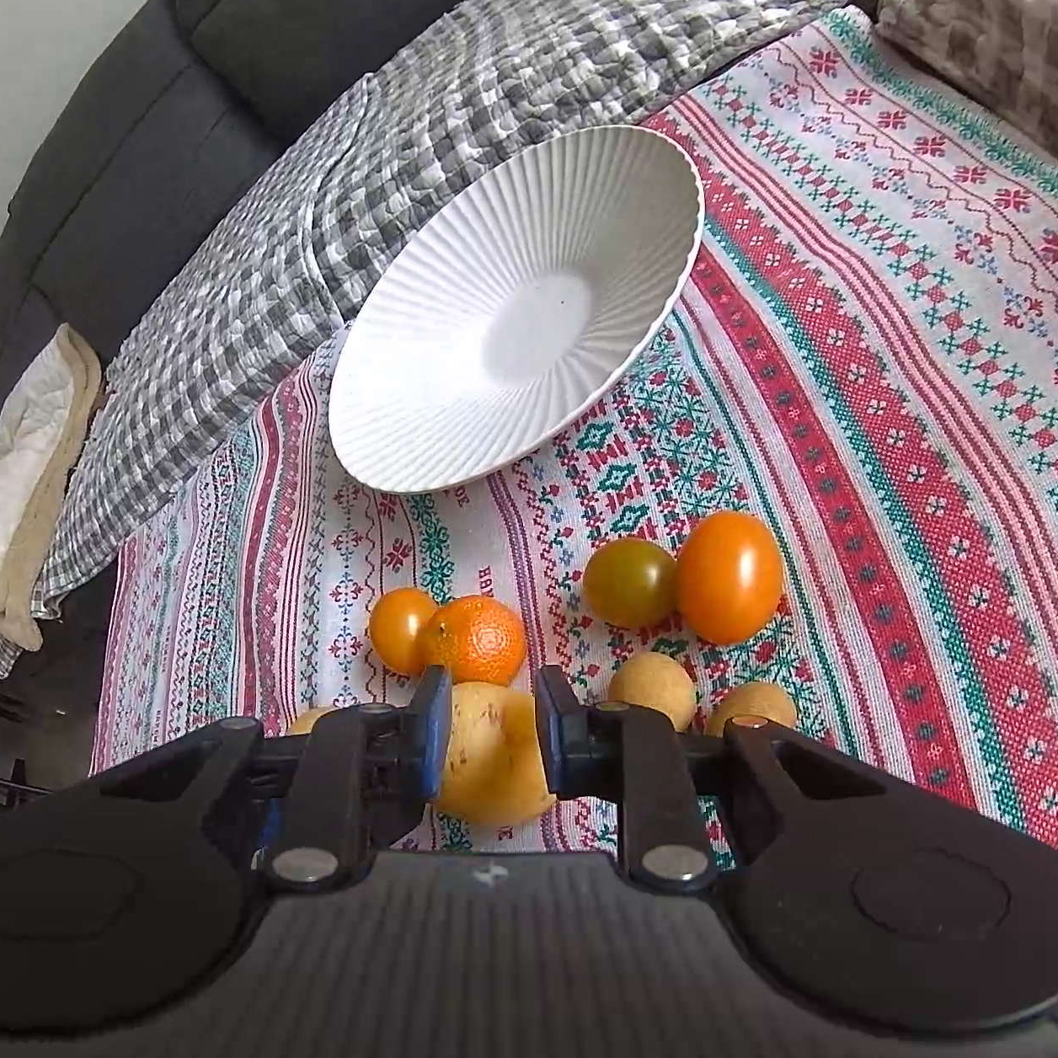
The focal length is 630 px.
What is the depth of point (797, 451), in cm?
18.6
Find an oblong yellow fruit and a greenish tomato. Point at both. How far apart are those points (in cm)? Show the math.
Oblong yellow fruit: pixel (494, 762), depth ≈ 17.2 cm
Greenish tomato: pixel (627, 582), depth ≈ 18.8 cm
Offset in the image plane ≈ 6.5 cm
Depth offset = 18.8 - 17.2 = 1.6 cm
Total distance = √(offset in the image plane² + depth offset²) = √(6.5² + 1.6²) = 6.7 cm
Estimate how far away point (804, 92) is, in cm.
22.8
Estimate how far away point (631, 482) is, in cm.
22.6
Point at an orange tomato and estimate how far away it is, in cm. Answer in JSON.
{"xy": [730, 573], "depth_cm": 16.2}
